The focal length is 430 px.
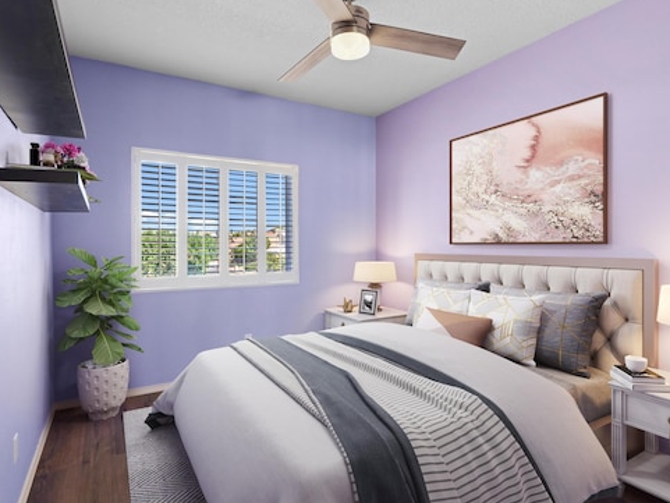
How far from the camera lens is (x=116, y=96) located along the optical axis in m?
3.52

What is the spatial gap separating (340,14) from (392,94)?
86.7 inches

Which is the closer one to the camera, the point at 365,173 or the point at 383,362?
the point at 383,362

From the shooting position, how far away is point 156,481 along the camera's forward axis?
2.34 metres

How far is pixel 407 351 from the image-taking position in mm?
2357

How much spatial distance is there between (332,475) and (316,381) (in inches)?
24.9

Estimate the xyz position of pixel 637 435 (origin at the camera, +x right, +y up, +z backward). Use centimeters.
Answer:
(173, -105, -240)

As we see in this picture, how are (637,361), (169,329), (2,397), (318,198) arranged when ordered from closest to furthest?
(2,397) < (637,361) < (169,329) < (318,198)

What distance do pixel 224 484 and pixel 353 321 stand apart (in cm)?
245

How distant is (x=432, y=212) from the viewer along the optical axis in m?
4.09

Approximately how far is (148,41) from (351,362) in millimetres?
2689

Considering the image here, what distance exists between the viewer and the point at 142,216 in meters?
3.72

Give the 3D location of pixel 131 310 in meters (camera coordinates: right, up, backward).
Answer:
(-1.72, -0.50, -3.66)

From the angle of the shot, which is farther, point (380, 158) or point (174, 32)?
point (380, 158)

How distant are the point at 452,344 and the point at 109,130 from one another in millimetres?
3140

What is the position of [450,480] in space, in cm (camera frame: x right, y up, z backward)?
(40, -80, -149)

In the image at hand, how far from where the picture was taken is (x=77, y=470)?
251 centimetres

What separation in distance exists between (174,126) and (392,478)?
11.2 ft

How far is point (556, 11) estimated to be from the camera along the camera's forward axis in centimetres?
265

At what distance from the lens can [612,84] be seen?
8.58ft

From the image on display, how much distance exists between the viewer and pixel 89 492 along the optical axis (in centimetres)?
230

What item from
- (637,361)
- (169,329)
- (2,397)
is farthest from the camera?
(169,329)
